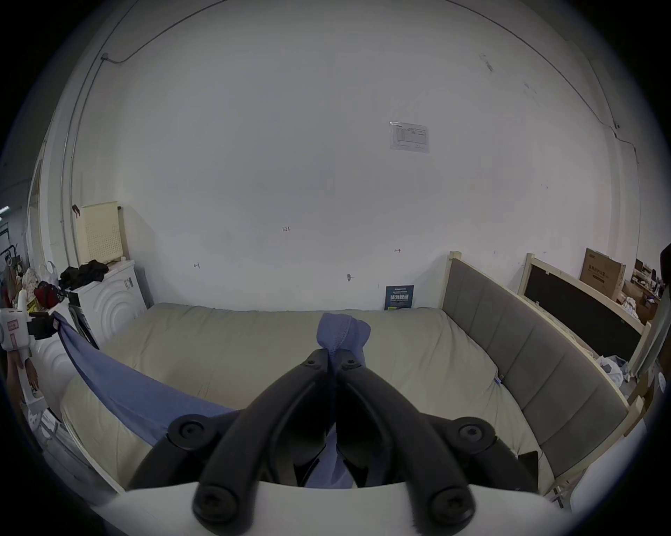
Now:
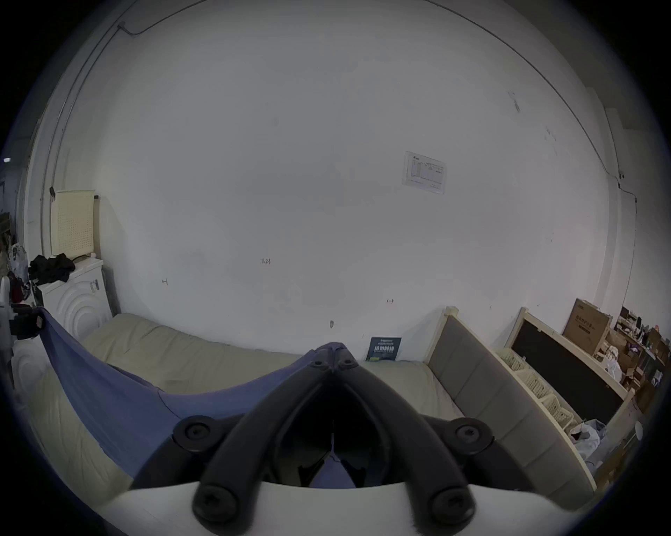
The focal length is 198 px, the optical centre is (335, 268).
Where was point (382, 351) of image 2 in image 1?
[398, 300]
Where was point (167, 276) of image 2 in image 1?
[198, 260]
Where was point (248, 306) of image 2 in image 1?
[274, 272]
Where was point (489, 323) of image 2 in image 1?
[496, 269]
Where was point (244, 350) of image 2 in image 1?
[274, 312]
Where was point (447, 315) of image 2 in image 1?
[451, 258]
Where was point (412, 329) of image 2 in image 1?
[422, 276]
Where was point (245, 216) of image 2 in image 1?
[263, 194]
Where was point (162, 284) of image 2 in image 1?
[194, 268]
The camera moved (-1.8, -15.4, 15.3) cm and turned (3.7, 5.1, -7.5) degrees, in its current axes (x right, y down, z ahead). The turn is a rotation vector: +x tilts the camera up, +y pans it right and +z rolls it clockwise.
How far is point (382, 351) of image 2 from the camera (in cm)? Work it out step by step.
Same point in image 1: (398, 300)
Lens distortion: too large to triangulate
Depth by eye ≈ 105.3 cm
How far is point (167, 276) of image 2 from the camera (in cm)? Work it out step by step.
Same point in image 1: (198, 260)
Lens distortion: too large to triangulate
Depth by eye ≈ 87.2 cm
